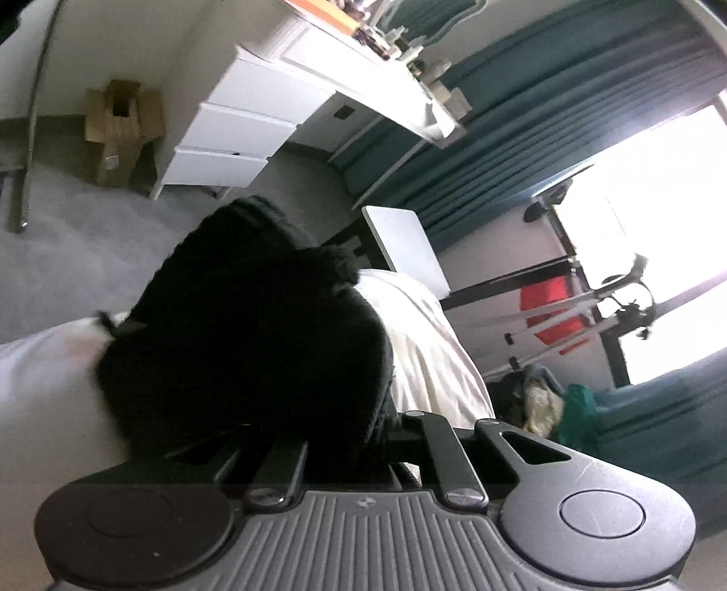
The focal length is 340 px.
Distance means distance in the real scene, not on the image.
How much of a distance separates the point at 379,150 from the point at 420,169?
29.0cm

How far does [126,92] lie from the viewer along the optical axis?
0.795m

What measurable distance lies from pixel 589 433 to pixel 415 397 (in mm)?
1502

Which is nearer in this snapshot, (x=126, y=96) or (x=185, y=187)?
(x=126, y=96)

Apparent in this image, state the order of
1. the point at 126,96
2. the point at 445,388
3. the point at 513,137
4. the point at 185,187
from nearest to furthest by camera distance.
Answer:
1. the point at 445,388
2. the point at 126,96
3. the point at 185,187
4. the point at 513,137

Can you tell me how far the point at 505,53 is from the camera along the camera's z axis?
4.728 feet

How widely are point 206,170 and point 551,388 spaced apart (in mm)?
1772

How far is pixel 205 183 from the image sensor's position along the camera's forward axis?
3.602 feet

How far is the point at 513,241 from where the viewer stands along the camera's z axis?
1778mm

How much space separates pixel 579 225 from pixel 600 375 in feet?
2.846

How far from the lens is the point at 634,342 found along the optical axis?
5.093ft

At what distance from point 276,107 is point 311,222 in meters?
0.722

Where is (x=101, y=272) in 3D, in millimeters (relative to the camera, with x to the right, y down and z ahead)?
(-780, -156, 797)

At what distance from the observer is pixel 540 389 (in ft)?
4.751

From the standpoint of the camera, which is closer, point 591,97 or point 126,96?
point 126,96

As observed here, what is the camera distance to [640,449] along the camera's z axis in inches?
54.64

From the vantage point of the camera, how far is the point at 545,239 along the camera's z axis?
1683 mm

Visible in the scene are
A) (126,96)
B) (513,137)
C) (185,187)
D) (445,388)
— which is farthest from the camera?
(513,137)

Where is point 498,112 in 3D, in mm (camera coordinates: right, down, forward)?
(770, -1206, 1562)

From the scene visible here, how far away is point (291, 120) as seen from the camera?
101.6 cm

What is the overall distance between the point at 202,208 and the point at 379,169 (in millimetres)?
1151

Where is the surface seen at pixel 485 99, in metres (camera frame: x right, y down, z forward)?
(0.717, -1.308, 1.590)

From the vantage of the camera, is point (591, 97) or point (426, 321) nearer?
point (426, 321)
